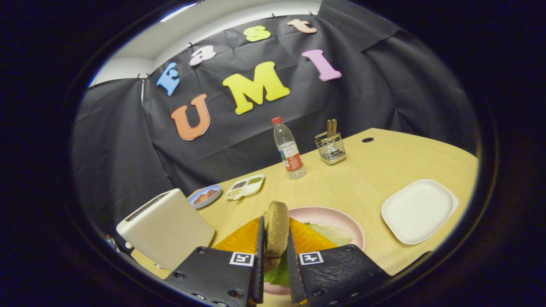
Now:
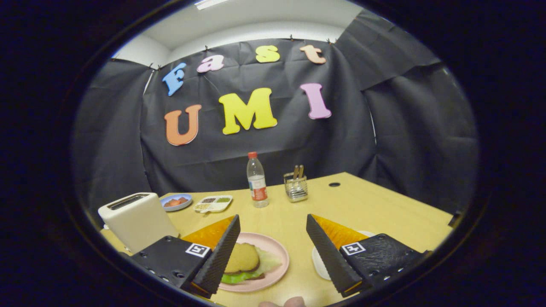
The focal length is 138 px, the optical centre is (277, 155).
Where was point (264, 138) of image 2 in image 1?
[281, 109]
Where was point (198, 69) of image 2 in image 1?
[190, 63]
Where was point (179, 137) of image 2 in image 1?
[192, 131]
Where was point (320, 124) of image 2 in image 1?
[333, 85]
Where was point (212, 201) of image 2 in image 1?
[243, 185]
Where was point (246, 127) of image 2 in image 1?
[259, 101]
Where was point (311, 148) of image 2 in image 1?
[331, 111]
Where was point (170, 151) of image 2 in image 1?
[187, 147]
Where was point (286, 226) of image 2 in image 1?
[337, 190]
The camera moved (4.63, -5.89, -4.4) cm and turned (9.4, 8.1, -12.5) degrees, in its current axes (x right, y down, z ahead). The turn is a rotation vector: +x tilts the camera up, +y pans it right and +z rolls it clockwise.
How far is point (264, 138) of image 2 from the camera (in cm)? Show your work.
Match in image 1: (281, 109)
Lens distortion: too large to triangulate
Estimated depth ≈ 87.4 cm
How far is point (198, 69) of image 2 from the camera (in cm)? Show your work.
Match in image 1: (190, 63)
Lens distortion: too large to triangulate
Estimated depth ≈ 76.0 cm
